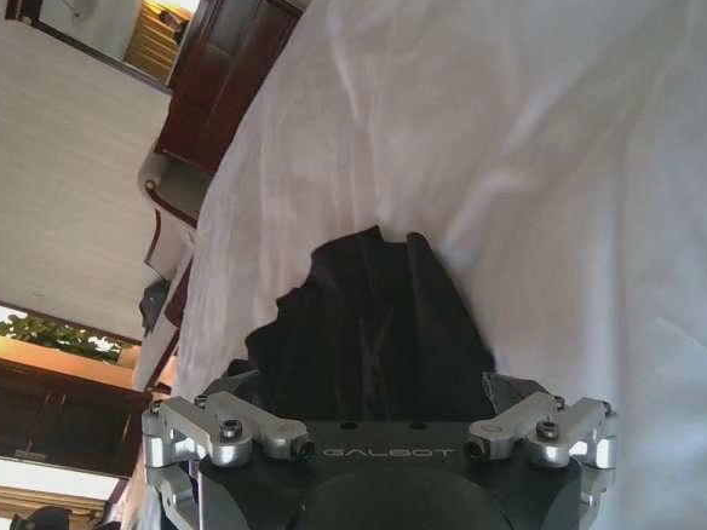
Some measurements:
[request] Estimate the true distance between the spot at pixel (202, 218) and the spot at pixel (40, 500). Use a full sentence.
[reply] The 3D distance between the spot at pixel (202, 218) and the spot at pixel (40, 500) comes to 4.39 m.
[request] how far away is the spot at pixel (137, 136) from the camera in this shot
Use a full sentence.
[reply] From the viewpoint of this photo, the spot at pixel (137, 136) is 3.29 m away.
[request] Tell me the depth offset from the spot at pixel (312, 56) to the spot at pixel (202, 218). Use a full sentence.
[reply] The depth of the spot at pixel (202, 218) minus the depth of the spot at pixel (312, 56) comes out to 0.56 m.
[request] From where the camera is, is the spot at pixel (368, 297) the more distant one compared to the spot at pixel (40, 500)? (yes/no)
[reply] no
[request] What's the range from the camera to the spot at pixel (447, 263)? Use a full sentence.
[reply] The spot at pixel (447, 263) is at a depth of 0.32 m.
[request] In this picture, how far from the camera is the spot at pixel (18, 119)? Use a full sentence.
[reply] The camera is separated from the spot at pixel (18, 119) by 3.12 m.
